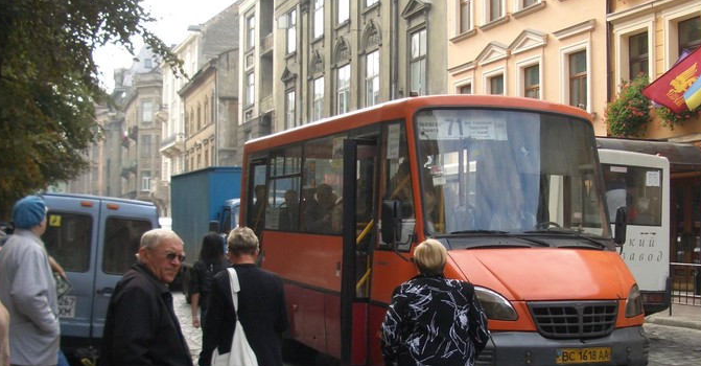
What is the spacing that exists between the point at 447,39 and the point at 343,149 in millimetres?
23884

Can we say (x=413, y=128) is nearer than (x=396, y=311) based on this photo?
No

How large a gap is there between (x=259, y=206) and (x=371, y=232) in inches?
168

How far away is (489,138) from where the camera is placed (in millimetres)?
9114

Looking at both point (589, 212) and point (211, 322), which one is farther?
point (589, 212)

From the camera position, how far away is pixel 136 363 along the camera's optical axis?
487 cm

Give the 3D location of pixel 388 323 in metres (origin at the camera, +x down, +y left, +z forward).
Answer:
(0.92, -0.25, 6.44)

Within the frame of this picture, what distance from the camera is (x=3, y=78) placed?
56.2 feet

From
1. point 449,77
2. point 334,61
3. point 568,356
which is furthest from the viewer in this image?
point 334,61

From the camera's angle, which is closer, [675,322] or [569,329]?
[569,329]

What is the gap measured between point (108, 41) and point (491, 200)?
35.0ft

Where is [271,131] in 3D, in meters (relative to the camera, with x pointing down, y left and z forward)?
(-2.78, 4.25, 53.27)

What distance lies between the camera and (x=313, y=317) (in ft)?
36.8

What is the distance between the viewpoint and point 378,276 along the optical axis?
956cm

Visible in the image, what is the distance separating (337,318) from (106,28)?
9.13 m

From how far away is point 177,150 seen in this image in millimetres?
79961

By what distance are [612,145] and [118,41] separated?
949 centimetres

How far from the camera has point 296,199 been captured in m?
12.2

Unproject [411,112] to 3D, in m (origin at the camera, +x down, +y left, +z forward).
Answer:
(-0.67, -0.57, 9.31)

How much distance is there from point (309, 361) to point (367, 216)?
3527 mm

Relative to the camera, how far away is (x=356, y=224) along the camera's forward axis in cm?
1017

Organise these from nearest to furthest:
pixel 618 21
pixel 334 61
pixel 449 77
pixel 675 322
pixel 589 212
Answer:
pixel 589 212, pixel 675 322, pixel 618 21, pixel 449 77, pixel 334 61

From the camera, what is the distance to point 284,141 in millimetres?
12786
